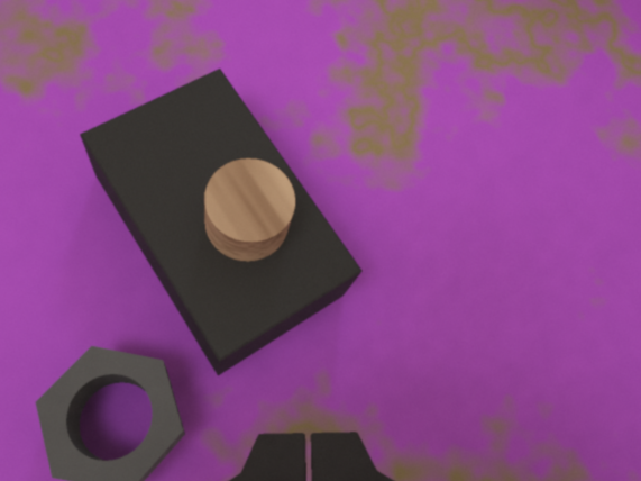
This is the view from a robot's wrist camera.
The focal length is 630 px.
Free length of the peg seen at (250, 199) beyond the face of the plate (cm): 1.5
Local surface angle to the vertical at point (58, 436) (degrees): 90
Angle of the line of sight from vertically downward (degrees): 22
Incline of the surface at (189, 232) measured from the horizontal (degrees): 0
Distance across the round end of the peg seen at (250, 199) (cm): 2.2
